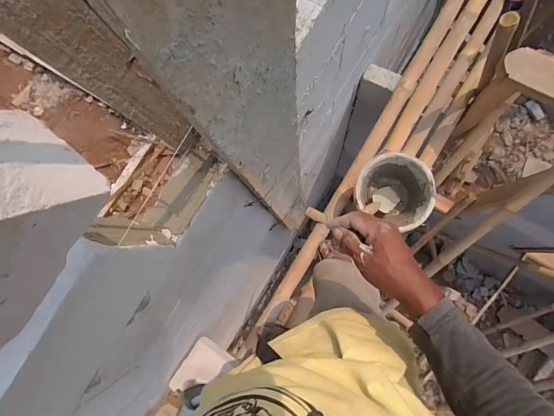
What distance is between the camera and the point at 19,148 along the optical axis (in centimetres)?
17.6

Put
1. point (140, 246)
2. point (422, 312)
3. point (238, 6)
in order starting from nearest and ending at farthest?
point (238, 6), point (422, 312), point (140, 246)

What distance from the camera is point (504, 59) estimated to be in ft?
3.332

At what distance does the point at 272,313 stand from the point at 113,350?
0.808 m

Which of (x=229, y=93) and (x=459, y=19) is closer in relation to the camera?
(x=229, y=93)

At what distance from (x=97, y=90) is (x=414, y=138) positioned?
4.087 ft

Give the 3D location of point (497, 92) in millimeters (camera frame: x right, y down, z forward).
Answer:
(721, -378, 1082)

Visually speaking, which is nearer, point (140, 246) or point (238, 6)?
point (238, 6)

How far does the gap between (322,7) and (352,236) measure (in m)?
0.388

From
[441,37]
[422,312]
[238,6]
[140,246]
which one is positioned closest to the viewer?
[238,6]

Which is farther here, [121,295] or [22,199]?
[121,295]

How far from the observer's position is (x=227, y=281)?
1.328 metres

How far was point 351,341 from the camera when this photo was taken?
0.431 metres

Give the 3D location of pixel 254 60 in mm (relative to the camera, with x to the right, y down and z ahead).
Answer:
(-23, -149, 333)

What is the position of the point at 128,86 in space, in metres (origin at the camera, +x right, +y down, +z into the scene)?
(-0.173, -0.142, 0.385)

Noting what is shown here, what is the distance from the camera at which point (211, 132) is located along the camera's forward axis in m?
0.348

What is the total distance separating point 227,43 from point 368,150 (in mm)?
1125

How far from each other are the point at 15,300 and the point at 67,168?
0.279ft

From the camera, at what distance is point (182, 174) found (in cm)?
54.5

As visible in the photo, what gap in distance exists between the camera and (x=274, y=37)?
0.340m

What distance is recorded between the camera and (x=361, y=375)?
13.62 inches

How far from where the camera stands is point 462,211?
233.1 cm

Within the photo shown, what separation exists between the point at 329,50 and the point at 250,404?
2.277 ft
